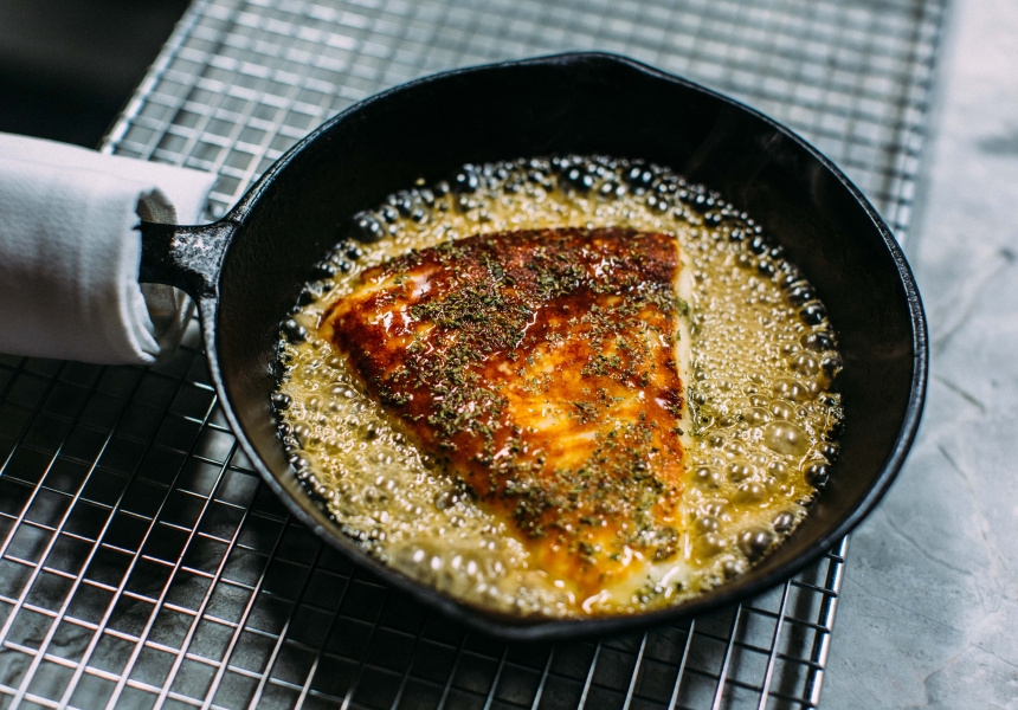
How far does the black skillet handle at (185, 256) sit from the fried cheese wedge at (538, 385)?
Around 10.5 cm.

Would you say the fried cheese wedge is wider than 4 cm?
yes

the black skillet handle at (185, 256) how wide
2.3 cm, roughly.

